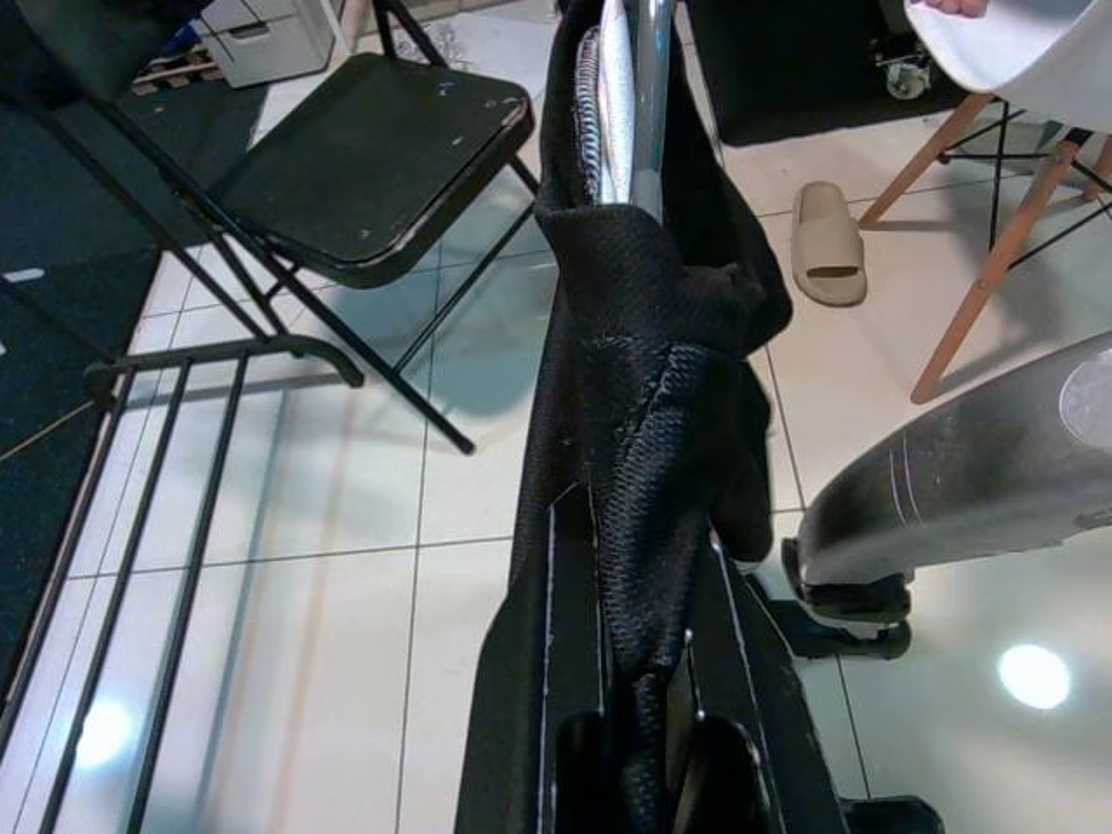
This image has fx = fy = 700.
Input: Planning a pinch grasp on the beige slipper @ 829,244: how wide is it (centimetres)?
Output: Somewhere near 10.9 cm.
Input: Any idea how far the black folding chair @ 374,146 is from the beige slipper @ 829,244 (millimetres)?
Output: 710 mm
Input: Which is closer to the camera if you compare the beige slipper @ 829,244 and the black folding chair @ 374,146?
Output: The black folding chair, by the look of it.
